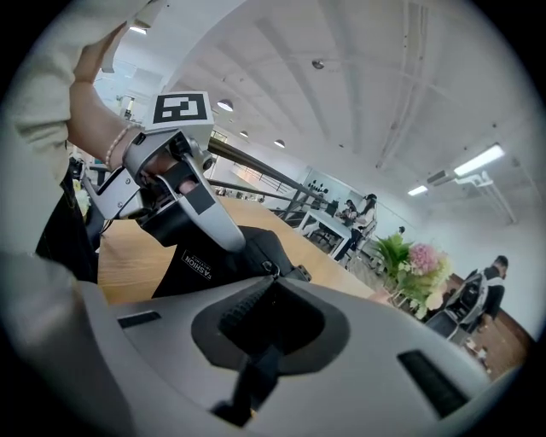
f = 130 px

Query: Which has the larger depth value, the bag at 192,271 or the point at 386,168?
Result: point at 386,168
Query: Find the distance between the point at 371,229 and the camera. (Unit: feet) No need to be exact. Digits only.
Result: 7
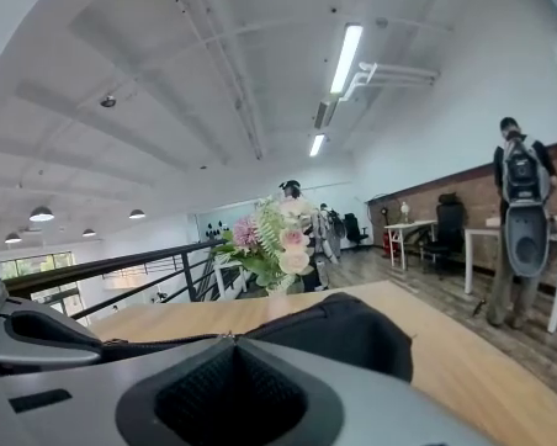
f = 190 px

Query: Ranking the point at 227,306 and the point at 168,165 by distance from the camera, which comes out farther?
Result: point at 168,165
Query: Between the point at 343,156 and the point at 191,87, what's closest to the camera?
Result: point at 191,87
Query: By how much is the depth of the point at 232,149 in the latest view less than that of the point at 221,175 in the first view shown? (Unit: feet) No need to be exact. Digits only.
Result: 4
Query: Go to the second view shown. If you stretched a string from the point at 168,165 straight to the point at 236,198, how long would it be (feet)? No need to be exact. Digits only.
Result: 8
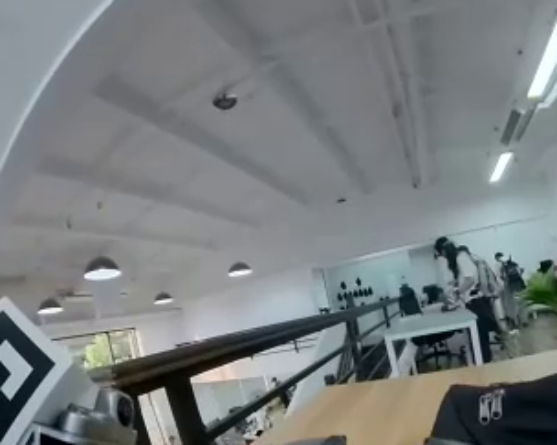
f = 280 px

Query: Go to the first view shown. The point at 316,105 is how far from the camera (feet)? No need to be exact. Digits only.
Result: 11
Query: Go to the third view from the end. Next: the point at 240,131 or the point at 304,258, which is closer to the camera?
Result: point at 304,258
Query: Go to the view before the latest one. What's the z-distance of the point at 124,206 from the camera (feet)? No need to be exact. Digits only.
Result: 17
